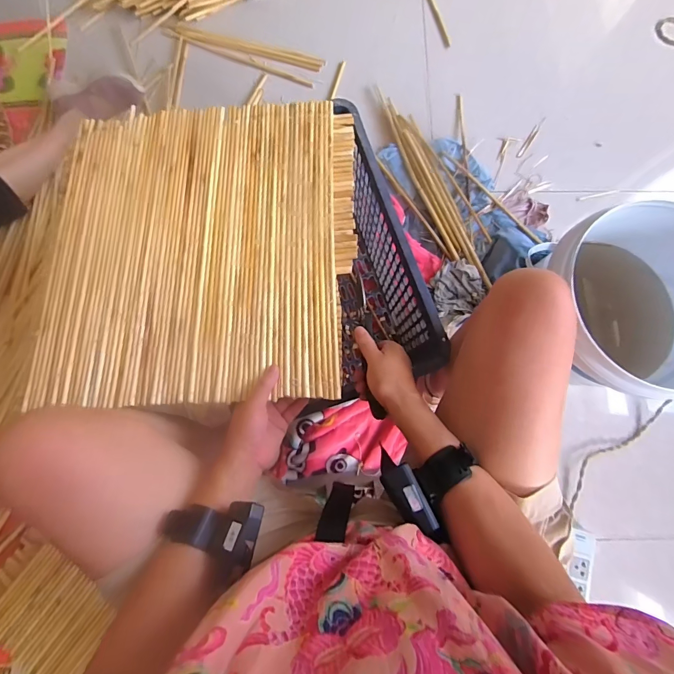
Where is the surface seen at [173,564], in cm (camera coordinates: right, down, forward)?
(-16.0, 22.1, 38.1)

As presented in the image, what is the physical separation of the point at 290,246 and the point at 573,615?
0.487 m

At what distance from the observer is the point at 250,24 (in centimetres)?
99.2

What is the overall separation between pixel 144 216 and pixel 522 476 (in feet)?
2.048

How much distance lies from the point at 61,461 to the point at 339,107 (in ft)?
2.065

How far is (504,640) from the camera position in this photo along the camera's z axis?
0.272 meters

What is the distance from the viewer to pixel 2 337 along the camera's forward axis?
32.56 inches

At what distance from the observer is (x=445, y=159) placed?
2.980 ft

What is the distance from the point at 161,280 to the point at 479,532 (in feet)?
1.680

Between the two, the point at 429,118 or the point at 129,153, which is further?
the point at 429,118

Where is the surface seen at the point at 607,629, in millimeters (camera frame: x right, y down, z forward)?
(182, 194, 258)

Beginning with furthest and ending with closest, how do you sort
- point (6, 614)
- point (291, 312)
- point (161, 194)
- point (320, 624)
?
1. point (6, 614)
2. point (161, 194)
3. point (291, 312)
4. point (320, 624)

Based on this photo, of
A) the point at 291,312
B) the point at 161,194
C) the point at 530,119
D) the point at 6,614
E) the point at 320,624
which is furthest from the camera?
the point at 530,119

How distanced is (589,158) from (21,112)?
155.3 centimetres

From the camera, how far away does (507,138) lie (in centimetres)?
93.3

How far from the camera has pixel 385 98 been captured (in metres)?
0.956

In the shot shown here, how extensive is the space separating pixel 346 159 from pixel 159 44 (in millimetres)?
830

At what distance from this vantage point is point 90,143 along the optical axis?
0.611 metres

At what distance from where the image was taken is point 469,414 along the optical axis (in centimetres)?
42.5

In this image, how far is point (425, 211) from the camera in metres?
0.879

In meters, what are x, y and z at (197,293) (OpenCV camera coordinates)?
(-0.200, -0.064, 0.531)

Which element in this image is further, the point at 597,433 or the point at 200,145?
the point at 597,433
